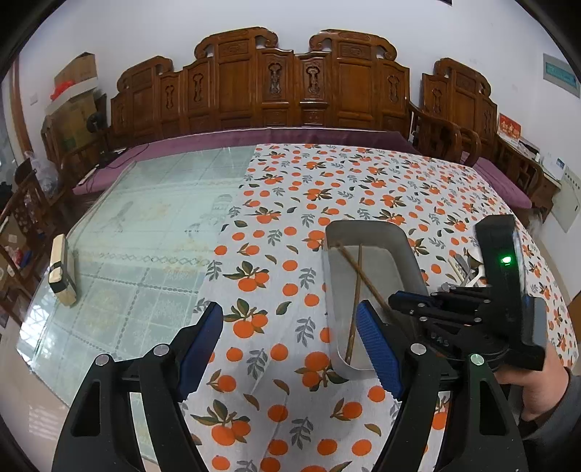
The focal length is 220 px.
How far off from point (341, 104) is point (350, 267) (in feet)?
3.83

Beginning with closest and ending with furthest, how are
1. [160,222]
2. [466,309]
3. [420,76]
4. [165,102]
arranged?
[466,309] < [160,222] < [420,76] < [165,102]

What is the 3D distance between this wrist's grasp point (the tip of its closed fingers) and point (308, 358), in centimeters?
14.3

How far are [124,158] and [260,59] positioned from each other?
3.437 ft

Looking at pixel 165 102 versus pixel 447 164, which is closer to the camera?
pixel 447 164

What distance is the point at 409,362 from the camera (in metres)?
0.07

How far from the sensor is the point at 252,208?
431mm

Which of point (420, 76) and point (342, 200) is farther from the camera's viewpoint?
point (420, 76)

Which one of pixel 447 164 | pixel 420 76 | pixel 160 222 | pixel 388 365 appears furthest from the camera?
pixel 420 76

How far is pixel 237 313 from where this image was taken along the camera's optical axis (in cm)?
27.8

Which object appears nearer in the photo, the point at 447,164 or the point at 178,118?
the point at 447,164

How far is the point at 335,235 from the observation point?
33.4cm

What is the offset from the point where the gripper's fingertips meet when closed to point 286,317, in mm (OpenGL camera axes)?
(-4, -55, -144)

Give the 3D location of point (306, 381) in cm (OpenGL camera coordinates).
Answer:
(1.8, -15.0, -21.7)

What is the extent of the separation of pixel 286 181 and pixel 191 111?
1145 millimetres

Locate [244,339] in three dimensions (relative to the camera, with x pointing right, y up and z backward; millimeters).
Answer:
(-56, -113, -254)

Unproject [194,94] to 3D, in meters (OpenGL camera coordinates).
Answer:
(-0.602, 0.962, -1.075)

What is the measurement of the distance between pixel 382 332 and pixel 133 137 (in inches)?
73.20

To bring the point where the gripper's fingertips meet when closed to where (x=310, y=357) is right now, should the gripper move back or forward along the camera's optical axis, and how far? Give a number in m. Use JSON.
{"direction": "forward", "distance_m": 0.106}

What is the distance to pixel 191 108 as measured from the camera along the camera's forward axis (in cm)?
112.3

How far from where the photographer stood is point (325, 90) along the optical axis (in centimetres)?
104.8

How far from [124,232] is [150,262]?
15.0cm

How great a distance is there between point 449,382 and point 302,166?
1.828 feet

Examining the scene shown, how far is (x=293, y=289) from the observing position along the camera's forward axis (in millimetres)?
303

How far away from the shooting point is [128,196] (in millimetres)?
507

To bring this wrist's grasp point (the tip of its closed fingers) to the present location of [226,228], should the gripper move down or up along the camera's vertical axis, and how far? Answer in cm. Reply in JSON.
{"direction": "up", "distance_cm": 6.8}

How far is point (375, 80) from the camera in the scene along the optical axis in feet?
3.20
